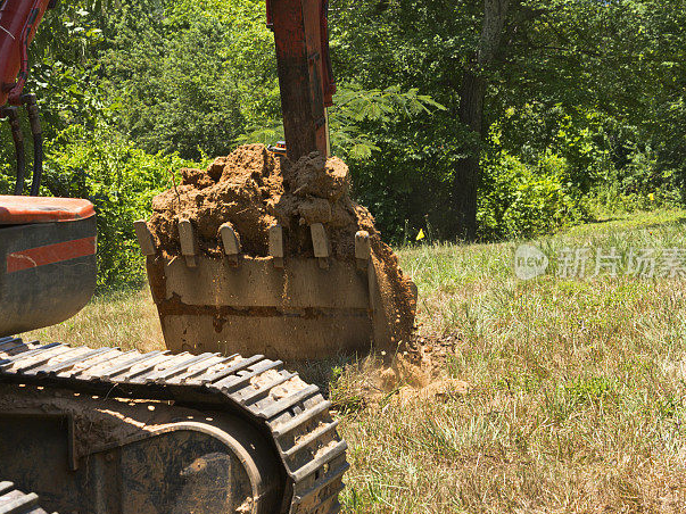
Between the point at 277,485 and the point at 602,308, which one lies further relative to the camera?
the point at 602,308

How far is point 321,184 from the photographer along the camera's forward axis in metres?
5.29

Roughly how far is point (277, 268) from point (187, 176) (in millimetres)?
872

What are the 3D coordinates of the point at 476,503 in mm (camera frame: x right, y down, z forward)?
(549, 1017, 3702)

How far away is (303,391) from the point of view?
362cm

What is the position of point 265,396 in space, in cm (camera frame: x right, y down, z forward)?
(-31, 55, 351)

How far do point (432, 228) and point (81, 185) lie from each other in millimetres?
6750

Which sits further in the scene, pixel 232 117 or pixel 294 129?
pixel 232 117

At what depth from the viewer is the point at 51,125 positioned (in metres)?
12.2

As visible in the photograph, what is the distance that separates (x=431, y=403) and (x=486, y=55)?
37.9 ft

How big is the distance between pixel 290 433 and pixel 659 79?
567 inches

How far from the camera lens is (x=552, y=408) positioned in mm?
4662

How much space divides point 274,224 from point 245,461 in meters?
2.19

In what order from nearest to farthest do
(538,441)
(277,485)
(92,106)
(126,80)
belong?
(277,485) → (538,441) → (92,106) → (126,80)

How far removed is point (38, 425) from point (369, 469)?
1527mm

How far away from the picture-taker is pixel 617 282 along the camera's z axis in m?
7.78

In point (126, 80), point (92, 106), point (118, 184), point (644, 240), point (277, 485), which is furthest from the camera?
point (126, 80)

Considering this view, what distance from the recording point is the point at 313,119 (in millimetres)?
5744

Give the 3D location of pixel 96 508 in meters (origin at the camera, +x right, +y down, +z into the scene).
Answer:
(-1.01, 1.03, 3.61)

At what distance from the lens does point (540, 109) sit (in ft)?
57.0

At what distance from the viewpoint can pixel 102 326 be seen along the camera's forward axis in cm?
790

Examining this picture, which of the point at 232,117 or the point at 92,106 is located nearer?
the point at 92,106

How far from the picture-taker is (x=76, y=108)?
41.2ft
